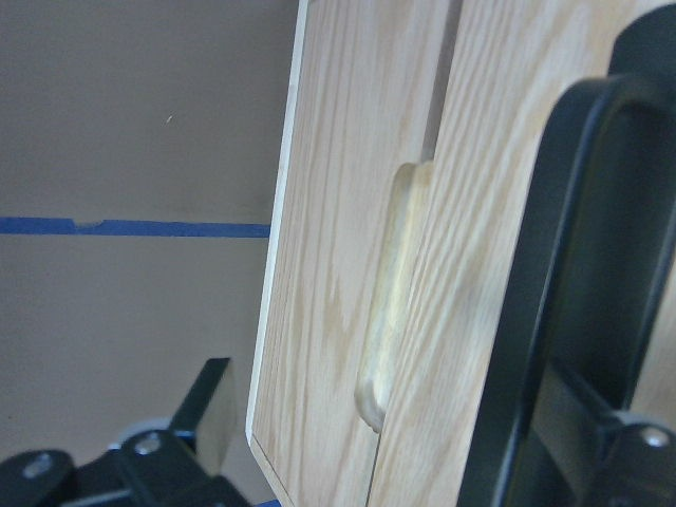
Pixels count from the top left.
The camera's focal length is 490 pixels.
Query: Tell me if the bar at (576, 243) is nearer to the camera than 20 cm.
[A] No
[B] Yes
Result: B
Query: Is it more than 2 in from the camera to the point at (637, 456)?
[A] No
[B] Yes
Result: B
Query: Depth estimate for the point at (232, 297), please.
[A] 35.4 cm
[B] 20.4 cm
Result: A
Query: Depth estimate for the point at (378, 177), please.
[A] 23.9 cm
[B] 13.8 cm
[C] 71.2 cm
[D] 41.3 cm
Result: A
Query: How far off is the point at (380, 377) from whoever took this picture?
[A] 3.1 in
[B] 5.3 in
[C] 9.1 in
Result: C
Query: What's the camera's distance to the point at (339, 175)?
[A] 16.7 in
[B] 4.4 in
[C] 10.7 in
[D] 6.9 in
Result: C
